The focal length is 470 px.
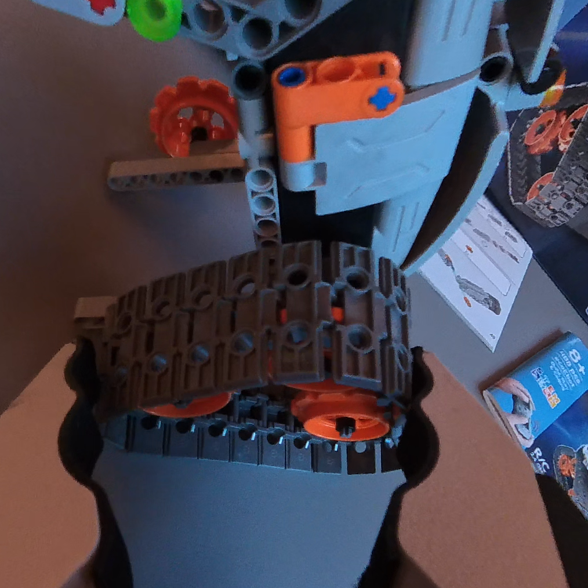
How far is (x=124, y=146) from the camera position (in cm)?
21.0

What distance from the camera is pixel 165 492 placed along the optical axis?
0.141 meters

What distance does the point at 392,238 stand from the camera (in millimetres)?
133

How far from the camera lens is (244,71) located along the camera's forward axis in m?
0.099

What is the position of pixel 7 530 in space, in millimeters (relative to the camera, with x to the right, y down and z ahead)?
(-46, 38, 65)

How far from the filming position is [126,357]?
0.122 meters

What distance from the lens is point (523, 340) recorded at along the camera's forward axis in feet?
1.023

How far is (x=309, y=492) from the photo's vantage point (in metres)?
0.170

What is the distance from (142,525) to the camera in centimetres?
13.1

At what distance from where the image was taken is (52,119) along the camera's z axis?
19.6 cm
